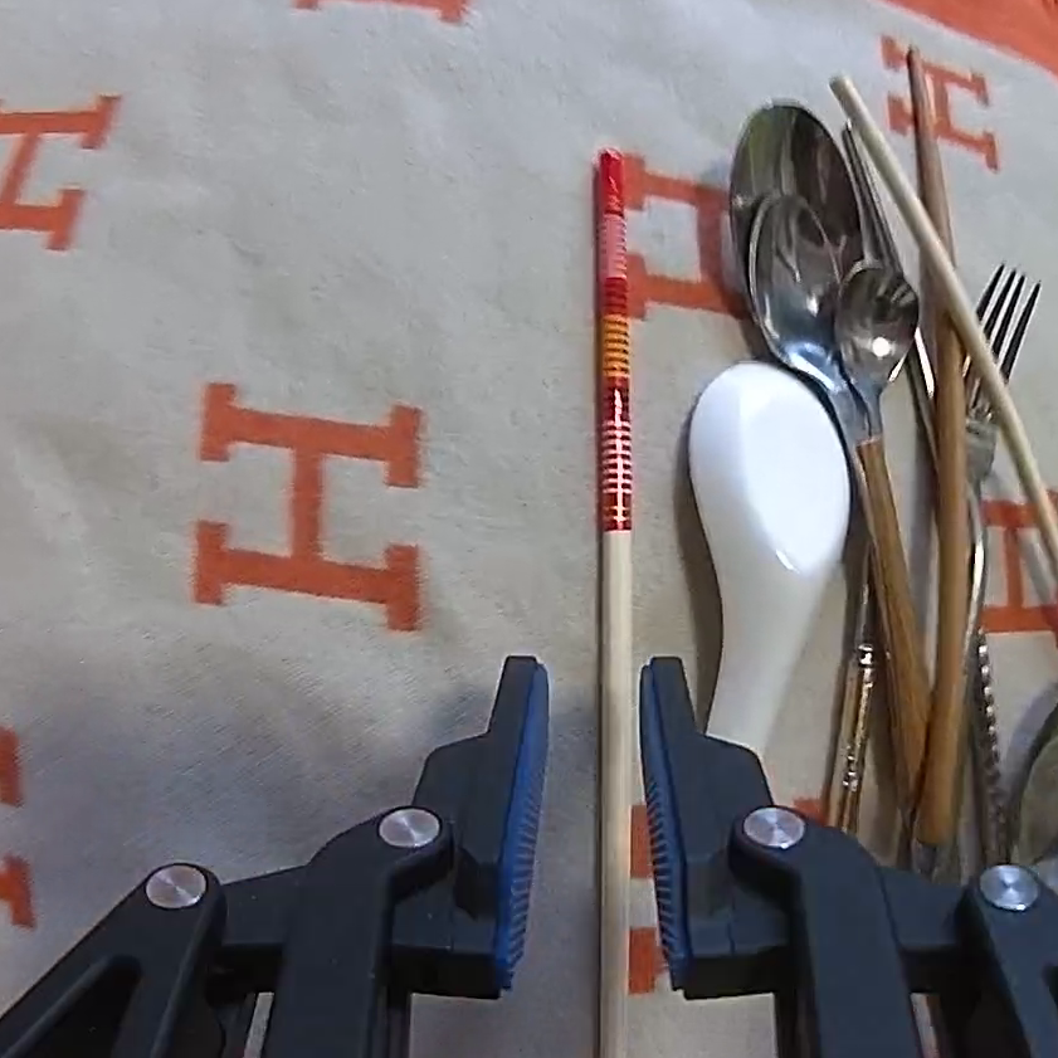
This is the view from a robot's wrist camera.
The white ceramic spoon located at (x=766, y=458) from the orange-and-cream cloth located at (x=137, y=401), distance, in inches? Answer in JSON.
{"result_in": 4.9}
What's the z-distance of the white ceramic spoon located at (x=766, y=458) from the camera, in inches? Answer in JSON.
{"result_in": 5.9}
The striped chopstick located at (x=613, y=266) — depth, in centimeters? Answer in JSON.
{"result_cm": 16.3}
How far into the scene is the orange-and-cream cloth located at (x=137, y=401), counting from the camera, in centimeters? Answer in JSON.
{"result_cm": 13.3}
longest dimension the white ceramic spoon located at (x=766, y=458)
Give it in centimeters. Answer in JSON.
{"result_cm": 6.9}
